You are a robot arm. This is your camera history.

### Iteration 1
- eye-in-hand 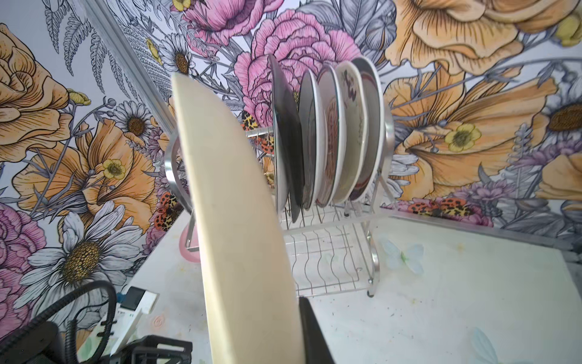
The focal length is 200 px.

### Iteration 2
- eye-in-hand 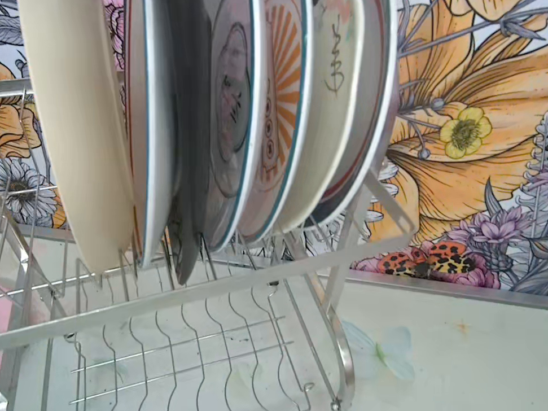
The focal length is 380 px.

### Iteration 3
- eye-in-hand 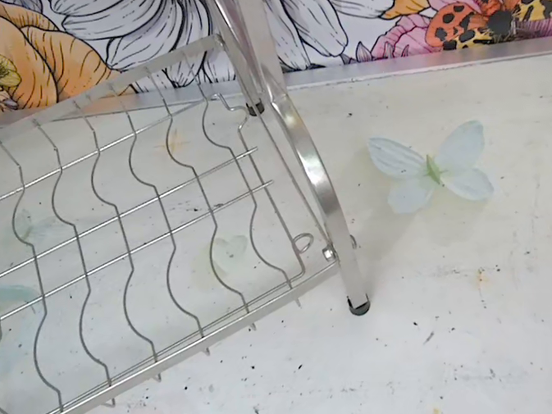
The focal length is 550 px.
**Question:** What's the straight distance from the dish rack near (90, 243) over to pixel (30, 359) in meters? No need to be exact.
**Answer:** Roughly 0.10 m.

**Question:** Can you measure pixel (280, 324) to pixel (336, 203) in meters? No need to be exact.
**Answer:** Roughly 0.14 m.

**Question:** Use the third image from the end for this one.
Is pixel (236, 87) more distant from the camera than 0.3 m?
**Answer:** Yes.

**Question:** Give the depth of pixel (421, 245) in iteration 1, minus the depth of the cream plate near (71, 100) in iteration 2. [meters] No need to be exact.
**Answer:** 0.37 m.

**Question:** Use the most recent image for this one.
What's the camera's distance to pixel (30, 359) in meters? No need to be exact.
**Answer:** Roughly 0.46 m.

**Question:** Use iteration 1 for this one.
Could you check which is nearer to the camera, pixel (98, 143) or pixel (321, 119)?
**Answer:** Pixel (321, 119).

